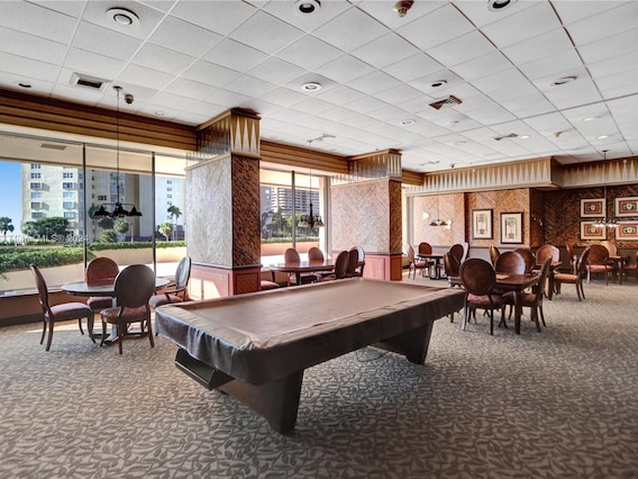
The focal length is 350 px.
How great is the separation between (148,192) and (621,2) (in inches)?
285

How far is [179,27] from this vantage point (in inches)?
132

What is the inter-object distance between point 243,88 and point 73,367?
400 centimetres

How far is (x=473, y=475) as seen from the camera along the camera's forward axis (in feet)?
7.12

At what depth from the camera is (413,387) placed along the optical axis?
11.1 feet

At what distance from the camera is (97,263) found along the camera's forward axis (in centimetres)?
521

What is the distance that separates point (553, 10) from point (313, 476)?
4.24 m

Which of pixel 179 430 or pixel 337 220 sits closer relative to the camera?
pixel 179 430

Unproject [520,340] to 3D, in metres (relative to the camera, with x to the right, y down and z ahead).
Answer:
(2.69, 1.34, 4.86)

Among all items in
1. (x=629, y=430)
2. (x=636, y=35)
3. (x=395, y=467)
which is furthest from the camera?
(x=636, y=35)

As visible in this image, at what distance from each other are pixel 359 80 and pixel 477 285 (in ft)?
10.7

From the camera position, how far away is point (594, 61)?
14.1ft

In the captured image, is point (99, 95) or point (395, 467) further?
point (99, 95)

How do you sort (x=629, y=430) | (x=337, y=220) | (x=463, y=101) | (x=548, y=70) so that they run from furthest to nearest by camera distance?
1. (x=337, y=220)
2. (x=463, y=101)
3. (x=548, y=70)
4. (x=629, y=430)

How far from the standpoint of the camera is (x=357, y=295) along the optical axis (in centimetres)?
387

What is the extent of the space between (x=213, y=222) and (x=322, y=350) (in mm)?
4467

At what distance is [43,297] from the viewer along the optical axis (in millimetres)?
4181

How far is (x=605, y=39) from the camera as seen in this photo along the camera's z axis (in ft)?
12.5

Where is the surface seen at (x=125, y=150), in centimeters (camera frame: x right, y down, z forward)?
(-374, -172, 667)

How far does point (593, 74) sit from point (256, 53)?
4.25 metres

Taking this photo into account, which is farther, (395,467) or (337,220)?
(337,220)

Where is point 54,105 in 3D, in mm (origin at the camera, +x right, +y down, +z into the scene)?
(-3877, -1967, 5027)

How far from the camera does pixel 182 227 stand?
7676 mm
